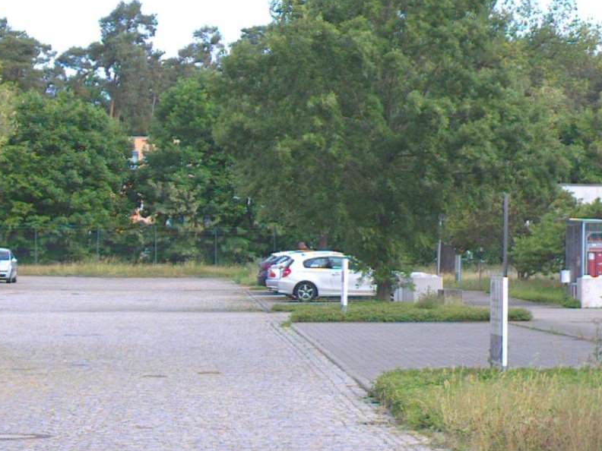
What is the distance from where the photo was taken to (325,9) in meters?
67.8

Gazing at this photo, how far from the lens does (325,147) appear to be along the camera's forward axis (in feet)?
211

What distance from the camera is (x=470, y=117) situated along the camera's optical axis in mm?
63701

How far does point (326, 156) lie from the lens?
6422 centimetres

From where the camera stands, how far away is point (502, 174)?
67.5m

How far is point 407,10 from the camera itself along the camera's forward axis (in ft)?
222

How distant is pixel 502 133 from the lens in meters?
64.3

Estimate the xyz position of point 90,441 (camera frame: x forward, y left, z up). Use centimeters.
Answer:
(2288, 186, -189)

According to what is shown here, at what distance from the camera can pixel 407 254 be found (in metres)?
66.4

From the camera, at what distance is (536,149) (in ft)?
217
